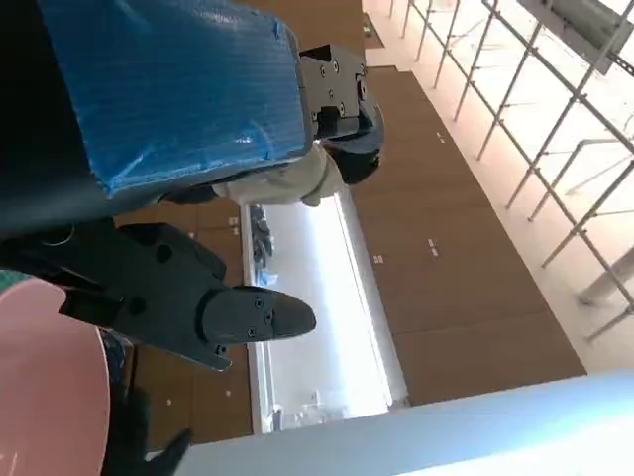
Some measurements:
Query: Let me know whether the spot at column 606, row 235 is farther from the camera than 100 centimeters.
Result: Yes
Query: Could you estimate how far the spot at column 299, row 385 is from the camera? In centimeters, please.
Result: About 203.9 centimeters
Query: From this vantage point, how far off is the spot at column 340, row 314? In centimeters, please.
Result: About 227.2 centimeters
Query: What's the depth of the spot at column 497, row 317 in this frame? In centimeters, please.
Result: About 212.2 centimeters
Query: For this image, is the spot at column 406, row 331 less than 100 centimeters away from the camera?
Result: No
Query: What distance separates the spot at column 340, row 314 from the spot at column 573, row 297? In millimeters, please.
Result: About 1487 millimeters
